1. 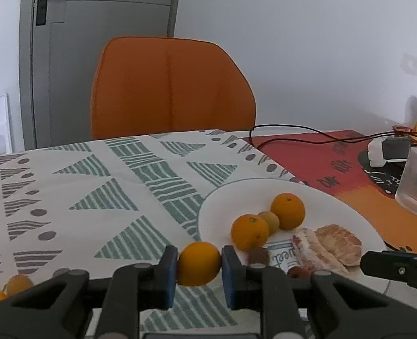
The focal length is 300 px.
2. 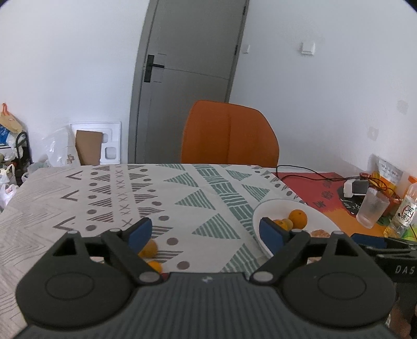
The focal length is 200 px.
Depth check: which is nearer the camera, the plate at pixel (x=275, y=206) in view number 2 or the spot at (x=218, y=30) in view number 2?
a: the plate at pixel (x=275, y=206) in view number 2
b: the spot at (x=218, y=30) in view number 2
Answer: a
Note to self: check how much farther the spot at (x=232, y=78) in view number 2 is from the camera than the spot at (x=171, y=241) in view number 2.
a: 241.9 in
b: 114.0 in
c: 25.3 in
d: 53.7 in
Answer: d
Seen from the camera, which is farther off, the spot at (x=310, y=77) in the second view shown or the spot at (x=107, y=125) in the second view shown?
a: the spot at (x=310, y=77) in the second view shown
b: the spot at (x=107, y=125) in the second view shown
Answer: b
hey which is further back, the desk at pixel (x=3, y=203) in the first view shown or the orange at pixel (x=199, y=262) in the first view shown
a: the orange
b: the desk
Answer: b
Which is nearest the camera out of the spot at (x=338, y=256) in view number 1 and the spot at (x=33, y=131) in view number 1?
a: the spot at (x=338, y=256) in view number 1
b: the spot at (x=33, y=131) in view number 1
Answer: a
